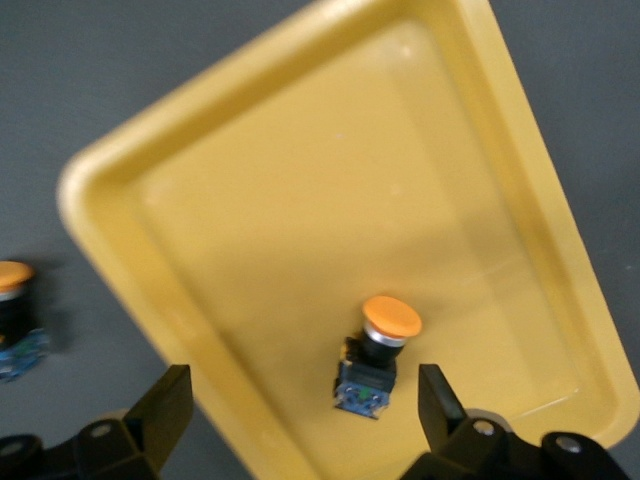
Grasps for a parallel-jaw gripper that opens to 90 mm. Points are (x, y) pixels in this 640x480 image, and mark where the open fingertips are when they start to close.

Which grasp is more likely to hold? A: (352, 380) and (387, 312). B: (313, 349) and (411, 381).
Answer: B

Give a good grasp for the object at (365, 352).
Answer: [[329, 335], [409, 360]]

